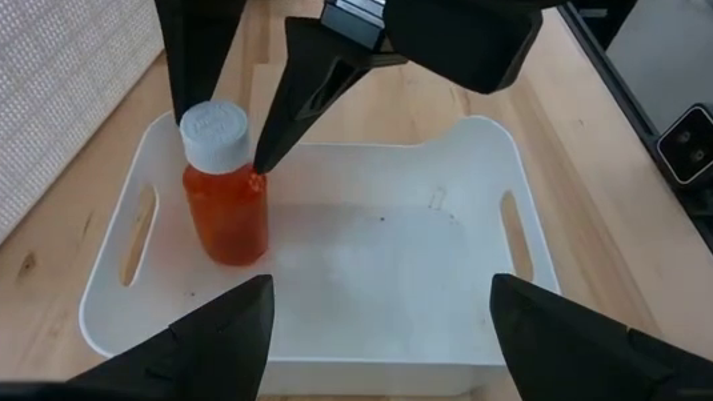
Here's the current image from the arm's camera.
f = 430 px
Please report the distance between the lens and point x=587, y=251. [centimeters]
Point x=587, y=251 appears at a camera distance of 29.0 cm.
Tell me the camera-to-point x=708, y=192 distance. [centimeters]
Point x=708, y=192 has a depth from the camera of 30.8 cm.
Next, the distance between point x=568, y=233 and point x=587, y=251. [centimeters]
The direct distance between point x=568, y=233 and point x=587, y=251 works out to 1.6 cm.
